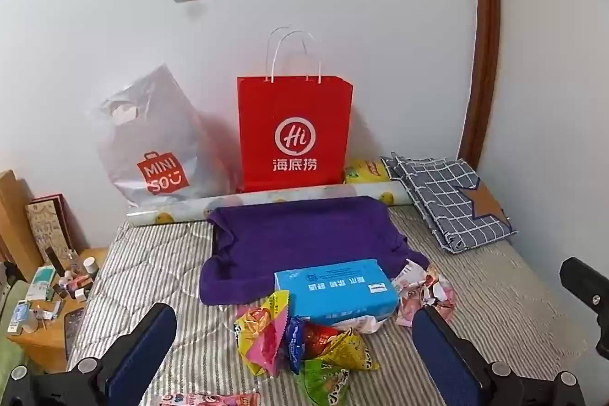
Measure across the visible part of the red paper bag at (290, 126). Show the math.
Actual size ≈ 22.8 cm
Edge pixels: (239, 129), (349, 123)
Size in pixels = √((349 - 239)² + (129 - 123)²) = 110 px
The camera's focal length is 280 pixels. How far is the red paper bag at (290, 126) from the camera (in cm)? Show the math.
Distance from the camera = focal length × actual size / size in pixels = 280 × 22.8 / 110 = 58.0 cm
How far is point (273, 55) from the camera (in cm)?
56.6
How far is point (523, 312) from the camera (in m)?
0.375
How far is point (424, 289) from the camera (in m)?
0.362
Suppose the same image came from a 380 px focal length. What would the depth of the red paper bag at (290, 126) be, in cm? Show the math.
Distance from the camera = focal length × actual size / size in pixels = 380 × 22.8 / 110 = 78.8 cm
